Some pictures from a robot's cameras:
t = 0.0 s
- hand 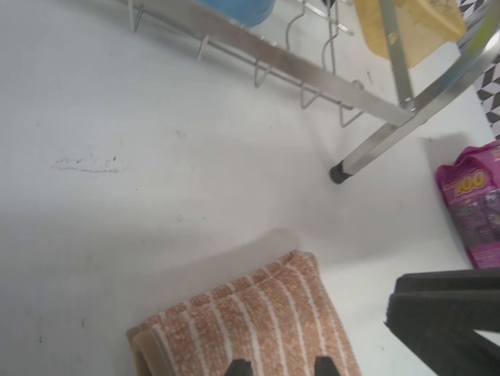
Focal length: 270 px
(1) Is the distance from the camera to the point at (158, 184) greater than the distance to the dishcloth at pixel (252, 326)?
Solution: yep
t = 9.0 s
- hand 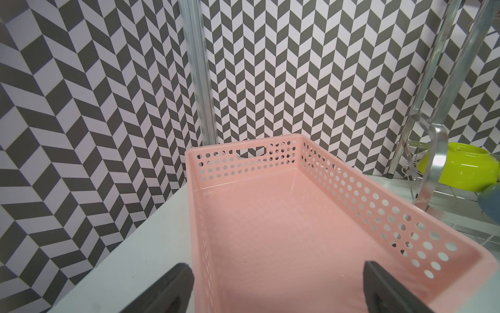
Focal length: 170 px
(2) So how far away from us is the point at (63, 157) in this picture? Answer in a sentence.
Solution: In this image, the depth of the point at (63, 157) is roughly 226 mm.
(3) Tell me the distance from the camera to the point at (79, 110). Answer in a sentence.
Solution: The camera sees the point at (79, 110) at a depth of 236 mm.
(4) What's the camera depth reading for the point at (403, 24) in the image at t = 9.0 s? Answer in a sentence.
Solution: The point at (403, 24) in the image at t = 9.0 s has a depth from the camera of 338 mm.
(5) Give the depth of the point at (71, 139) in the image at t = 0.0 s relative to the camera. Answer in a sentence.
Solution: The point at (71, 139) in the image at t = 0.0 s lies at roughly 162 mm from the camera.
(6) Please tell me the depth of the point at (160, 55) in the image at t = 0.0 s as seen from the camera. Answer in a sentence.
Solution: The point at (160, 55) in the image at t = 0.0 s lies at roughly 211 mm from the camera.
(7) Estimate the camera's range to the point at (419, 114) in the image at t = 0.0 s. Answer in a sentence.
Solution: Seen from the camera, the point at (419, 114) in the image at t = 0.0 s lies at a depth of 184 mm.
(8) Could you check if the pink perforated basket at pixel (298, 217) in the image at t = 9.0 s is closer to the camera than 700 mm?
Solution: yep
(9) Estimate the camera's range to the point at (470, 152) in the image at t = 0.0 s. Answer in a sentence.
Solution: The camera sees the point at (470, 152) in the image at t = 0.0 s at a depth of 311 mm.
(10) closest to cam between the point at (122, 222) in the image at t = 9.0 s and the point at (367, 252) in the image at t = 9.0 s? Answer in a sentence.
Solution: The nearer to the camera, of the point at (122, 222) in the image at t = 9.0 s and the point at (367, 252) in the image at t = 9.0 s, is the point at (367, 252) in the image at t = 9.0 s.
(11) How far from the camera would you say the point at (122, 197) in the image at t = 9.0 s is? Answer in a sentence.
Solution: The distance between the lens and the point at (122, 197) in the image at t = 9.0 s is 307 mm.
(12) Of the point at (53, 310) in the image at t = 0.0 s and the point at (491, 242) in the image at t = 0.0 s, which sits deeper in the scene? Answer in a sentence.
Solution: Of the pair the point at (53, 310) in the image at t = 0.0 s and the point at (491, 242) in the image at t = 0.0 s, the one farther out is the point at (491, 242) in the image at t = 0.0 s.
